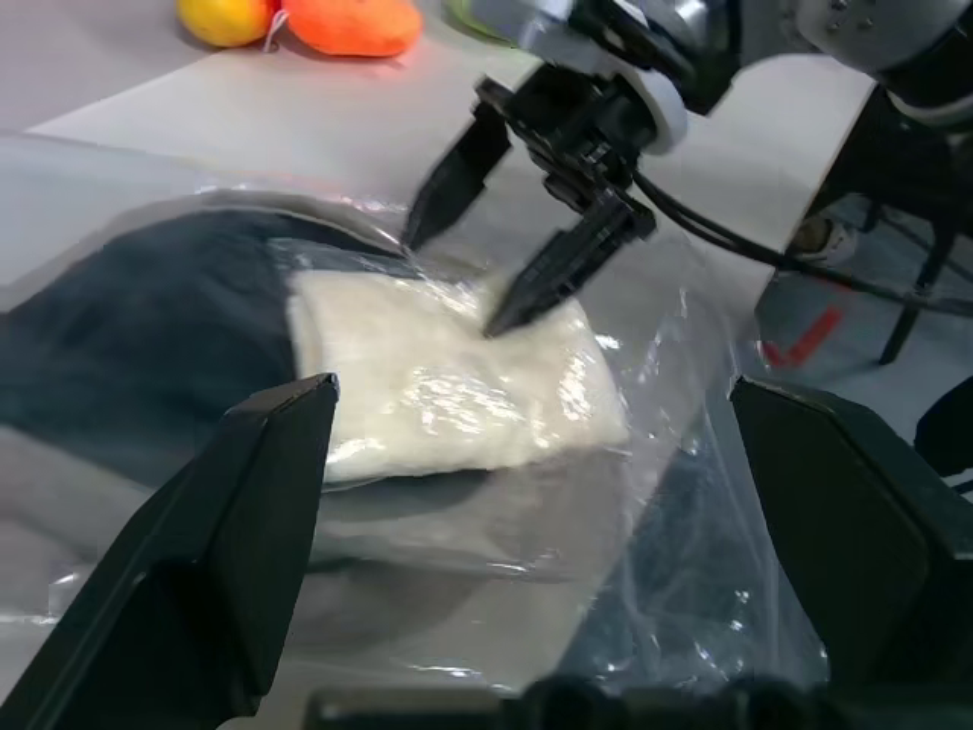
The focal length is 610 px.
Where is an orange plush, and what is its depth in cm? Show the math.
Location: (332, 26)
Edges: (289, 28), (420, 28)
Apparent size = 420 - 289 = 131 px
Physical size: about 8.9 cm
Depth = focal length * physical size / apparent size = 610 * 8.9 / 131 = 41.4 cm
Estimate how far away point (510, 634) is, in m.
0.22
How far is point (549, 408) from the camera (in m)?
0.23
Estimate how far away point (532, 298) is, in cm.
23.1
